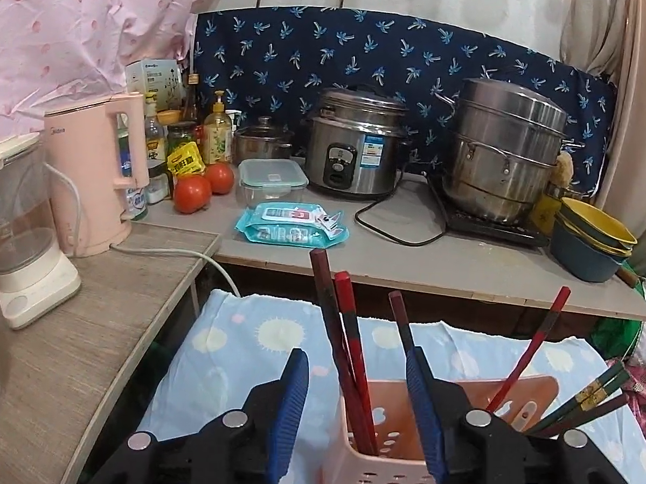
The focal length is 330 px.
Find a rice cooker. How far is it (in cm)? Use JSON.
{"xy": [356, 137], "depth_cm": 70.7}
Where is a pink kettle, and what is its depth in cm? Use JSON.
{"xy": [96, 152], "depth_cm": 35.3}
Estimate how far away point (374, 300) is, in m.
0.576
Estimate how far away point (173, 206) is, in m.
0.646
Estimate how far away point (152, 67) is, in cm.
67.9
